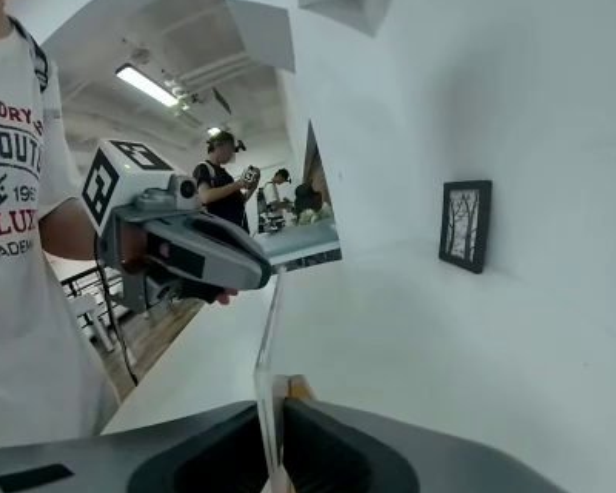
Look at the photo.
- direct distance pixel (162, 133)–pixel (353, 119) (m): 4.5
- camera-to-pixel (407, 401) distance (m): 0.2
- d(pixel (267, 164), pixel (274, 83)) (m): 1.5
- distance camera to pixel (267, 164) (m): 4.5
- depth of pixel (274, 83) (m): 3.7
- camera range to pixel (276, 97) (m): 4.2
- sensor-to-pixel (162, 133) distance (m): 3.7
